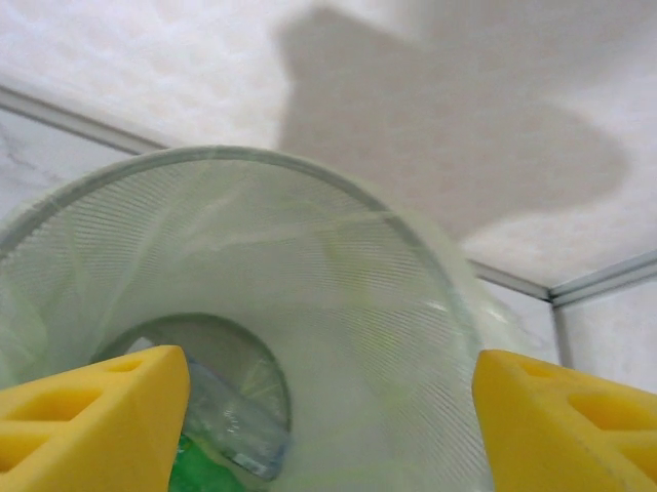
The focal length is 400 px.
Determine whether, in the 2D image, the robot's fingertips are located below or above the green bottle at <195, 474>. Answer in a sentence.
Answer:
The robot's fingertips appear above the green bottle at <195, 474> in the 2D image.
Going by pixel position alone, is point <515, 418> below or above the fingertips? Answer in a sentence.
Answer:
In the image, point <515, 418> is below the fingertips.
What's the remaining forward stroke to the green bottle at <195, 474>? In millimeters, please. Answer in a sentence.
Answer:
For the fingertips to be even with the green bottle at <195, 474>, the arm must advance 131 mm.
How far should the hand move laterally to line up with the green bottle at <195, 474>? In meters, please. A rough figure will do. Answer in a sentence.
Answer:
The arm's lateral step to align the jaws with the green bottle at <195, 474> is 0.12 m left.
